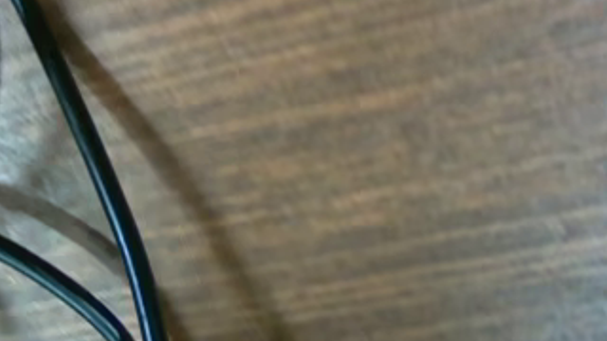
How far off is the spot at <461, 203> from the spot at <59, 139> in centimetres? Roughly is fine.
=> 6 cm
Estimate the real-world distance between the spot at <570, 93> and the spot at <592, 233>. Measure in centimetres. Roughly is fine.
=> 2 cm
Depth estimate for the spot at <592, 233>, please. Measure in centimetres. Roughly is fine.
=> 10 cm
Measure the straight-line distance from the spot at <154, 0> to the spot at <76, 205>. Measure in centimetres. Roughly is fine.
=> 3 cm
Tell me the distance from the camera to the spot at <76, 205>. Measure in centimetres. Roughly is fine.
=> 10 cm
